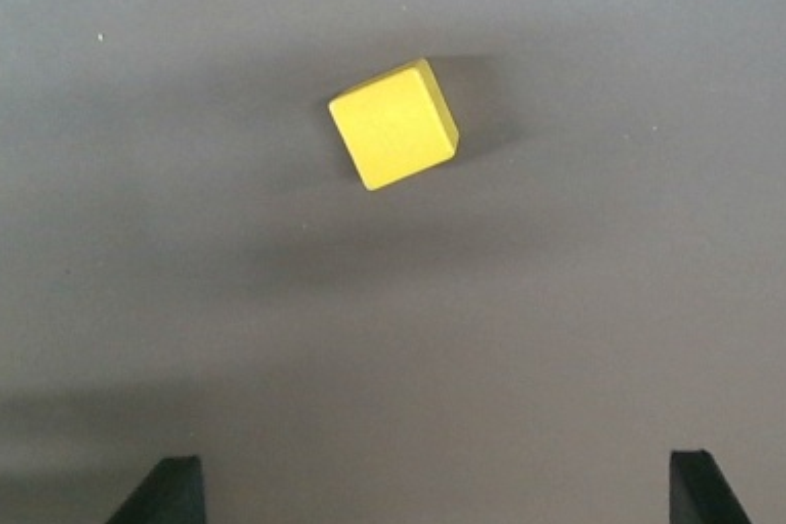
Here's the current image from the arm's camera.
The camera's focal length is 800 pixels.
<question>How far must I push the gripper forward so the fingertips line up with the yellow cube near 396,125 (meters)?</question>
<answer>0.250 meters</answer>
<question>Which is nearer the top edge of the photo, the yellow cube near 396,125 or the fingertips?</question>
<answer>the yellow cube near 396,125</answer>
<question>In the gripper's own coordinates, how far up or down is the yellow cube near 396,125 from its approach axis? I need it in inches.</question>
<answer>up 2.3 inches</answer>
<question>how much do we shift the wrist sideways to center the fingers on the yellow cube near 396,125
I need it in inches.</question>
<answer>left 1.4 inches</answer>
